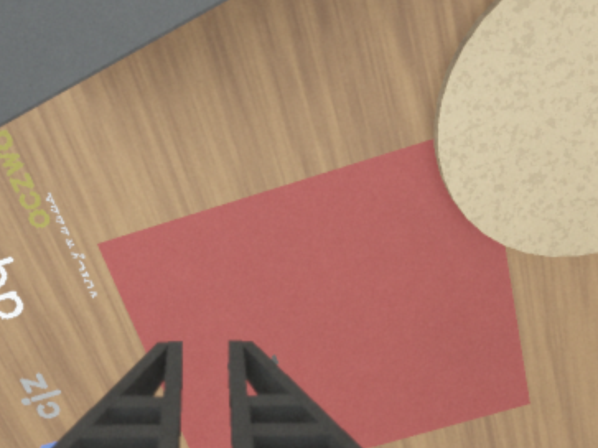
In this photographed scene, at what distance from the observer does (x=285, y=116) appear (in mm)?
216

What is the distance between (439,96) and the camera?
0.219 metres

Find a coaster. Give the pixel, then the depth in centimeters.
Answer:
(595,98), 22.4 centimeters

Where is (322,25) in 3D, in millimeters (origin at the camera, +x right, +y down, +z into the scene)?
(6, -58, 205)

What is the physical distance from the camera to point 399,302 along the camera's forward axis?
0.251 meters

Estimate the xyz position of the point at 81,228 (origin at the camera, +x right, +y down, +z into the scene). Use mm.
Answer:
(-70, 1, 221)

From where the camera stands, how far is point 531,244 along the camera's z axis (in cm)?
24.4

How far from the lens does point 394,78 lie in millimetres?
216

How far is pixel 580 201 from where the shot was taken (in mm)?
239

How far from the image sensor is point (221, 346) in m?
0.249

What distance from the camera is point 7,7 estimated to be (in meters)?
0.122
